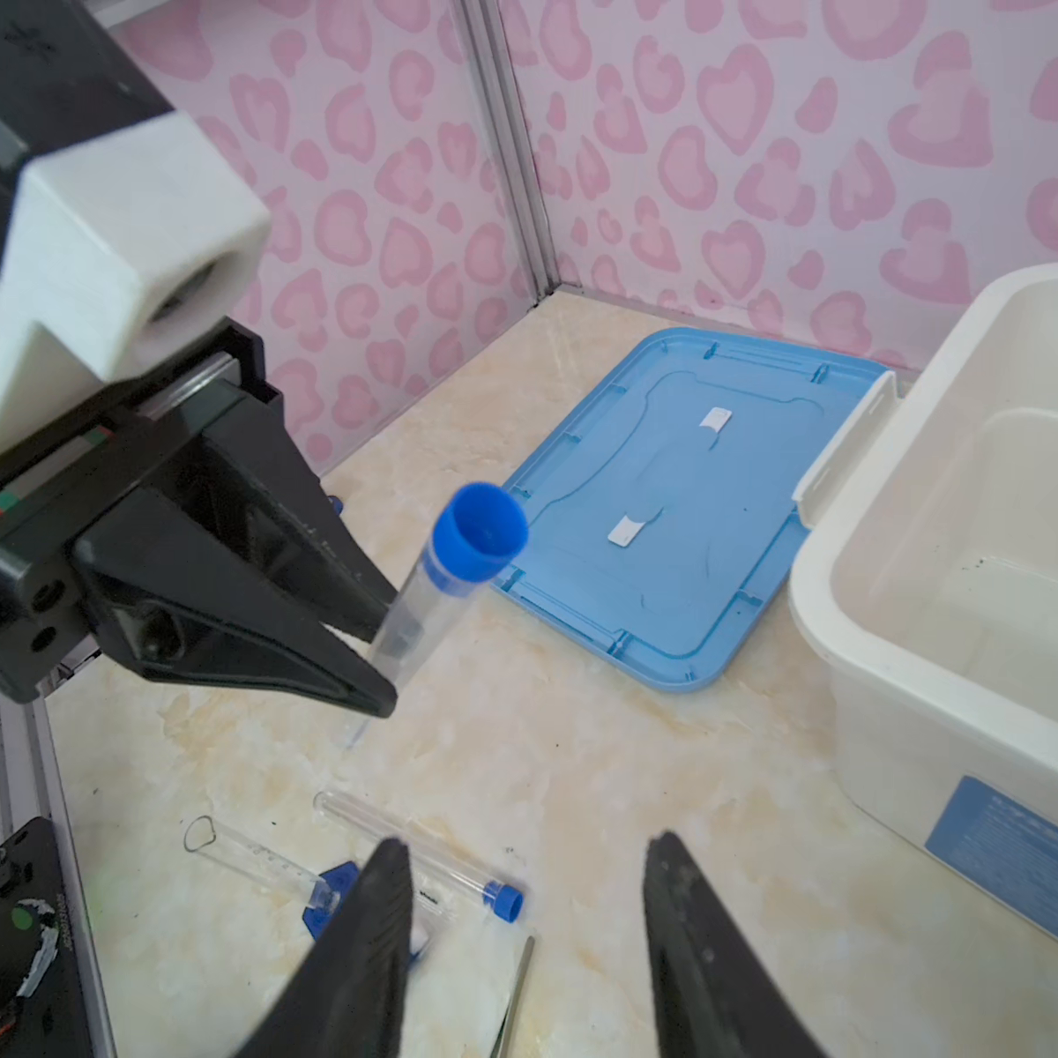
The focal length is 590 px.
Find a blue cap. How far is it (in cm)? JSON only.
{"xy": [482, 523], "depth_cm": 11.0}
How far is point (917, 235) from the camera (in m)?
0.464
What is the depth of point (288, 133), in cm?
58.3
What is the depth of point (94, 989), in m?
0.371
